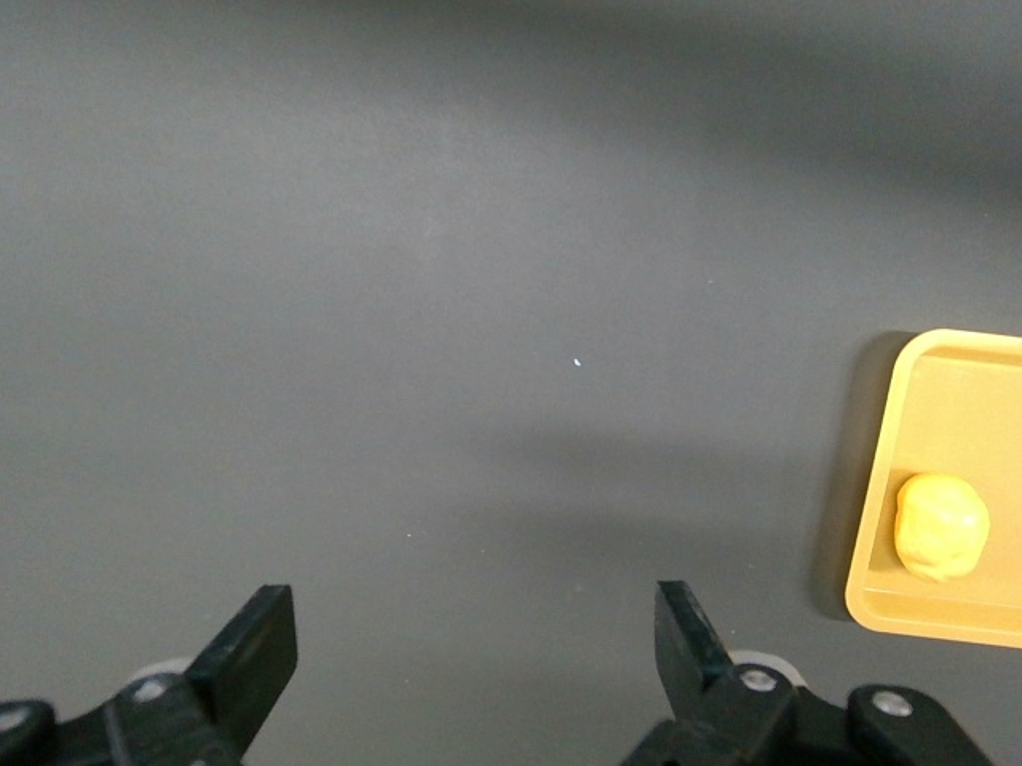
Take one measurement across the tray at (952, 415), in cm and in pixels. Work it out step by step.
Actual size ≈ 26.5 cm
Edge pixels: (934, 331), (934, 637)
Size in the image = 637 - 331 = 306 px
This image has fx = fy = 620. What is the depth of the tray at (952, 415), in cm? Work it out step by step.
Depth = focal length × actual size / size in the image = 620 × 26.5 / 306 = 53.7 cm
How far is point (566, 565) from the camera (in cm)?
55.6
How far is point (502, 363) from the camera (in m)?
0.528
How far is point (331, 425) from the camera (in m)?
0.540
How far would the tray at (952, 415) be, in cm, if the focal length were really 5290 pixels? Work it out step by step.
Depth = focal length × actual size / size in the image = 5290 × 26.5 / 306 = 458.1 cm
